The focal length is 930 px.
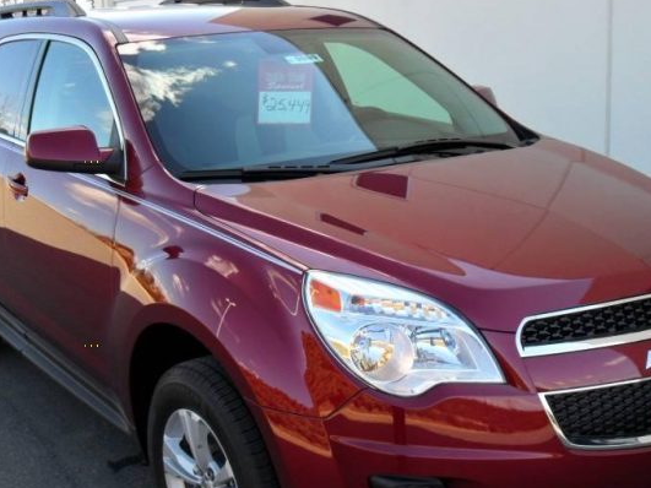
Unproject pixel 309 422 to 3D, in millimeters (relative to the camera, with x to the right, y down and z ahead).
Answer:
(-42, 465, 2414)

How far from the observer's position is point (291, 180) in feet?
10.4

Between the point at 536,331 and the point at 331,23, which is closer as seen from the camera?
the point at 536,331

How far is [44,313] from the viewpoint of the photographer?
3.95 m

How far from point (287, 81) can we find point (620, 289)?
5.61ft

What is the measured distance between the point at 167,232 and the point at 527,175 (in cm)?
127

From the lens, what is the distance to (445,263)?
8.38ft

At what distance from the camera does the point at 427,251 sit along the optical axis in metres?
2.61

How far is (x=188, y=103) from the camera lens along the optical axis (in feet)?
11.5

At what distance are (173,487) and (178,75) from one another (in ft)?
5.10

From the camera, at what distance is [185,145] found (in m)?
3.36

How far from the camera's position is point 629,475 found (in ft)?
7.91

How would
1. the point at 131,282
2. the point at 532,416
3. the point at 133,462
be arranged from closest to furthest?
the point at 532,416
the point at 131,282
the point at 133,462

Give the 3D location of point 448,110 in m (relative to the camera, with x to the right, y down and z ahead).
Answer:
(0.53, -0.57, 4.03)

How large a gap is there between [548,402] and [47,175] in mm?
2382

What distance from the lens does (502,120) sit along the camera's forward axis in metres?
4.13

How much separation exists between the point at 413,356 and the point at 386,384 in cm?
10

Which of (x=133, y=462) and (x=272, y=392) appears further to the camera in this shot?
(x=133, y=462)

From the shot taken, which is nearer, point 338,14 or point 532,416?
point 532,416

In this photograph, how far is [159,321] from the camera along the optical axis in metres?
2.95

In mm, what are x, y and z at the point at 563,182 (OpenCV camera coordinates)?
(833, -216, 3274)

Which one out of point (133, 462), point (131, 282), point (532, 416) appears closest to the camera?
point (532, 416)

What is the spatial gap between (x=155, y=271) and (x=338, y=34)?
170 cm
